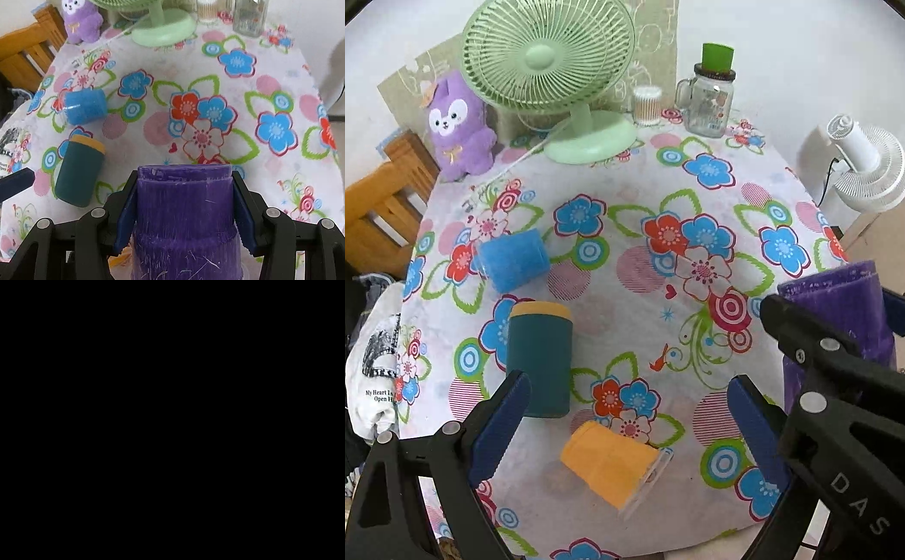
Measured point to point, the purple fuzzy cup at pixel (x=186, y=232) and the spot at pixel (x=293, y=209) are 10 in apart.
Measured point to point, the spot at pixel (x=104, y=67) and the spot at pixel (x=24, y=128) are 11 in apart.
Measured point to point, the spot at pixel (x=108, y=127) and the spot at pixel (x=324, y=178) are 16 in apart.
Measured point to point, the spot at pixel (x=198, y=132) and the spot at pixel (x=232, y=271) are 10 in apart.
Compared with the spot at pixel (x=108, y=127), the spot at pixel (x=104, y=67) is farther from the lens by 3 in.
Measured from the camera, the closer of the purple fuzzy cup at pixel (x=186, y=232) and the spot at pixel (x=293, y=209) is the purple fuzzy cup at pixel (x=186, y=232).
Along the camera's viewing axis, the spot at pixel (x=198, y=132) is 13 in out.
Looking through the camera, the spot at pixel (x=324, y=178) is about 10 in away.
